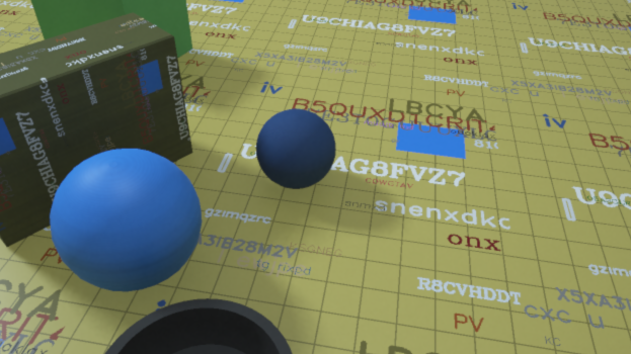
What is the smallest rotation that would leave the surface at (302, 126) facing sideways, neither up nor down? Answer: approximately 68°
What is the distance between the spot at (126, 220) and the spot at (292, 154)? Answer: approximately 3.4 inches
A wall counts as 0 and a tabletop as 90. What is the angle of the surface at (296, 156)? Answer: approximately 28°
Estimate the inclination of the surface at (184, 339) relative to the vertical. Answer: approximately 20°
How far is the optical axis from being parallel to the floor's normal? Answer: approximately 49°
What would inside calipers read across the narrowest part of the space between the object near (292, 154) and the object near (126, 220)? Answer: approximately 1.6 inches
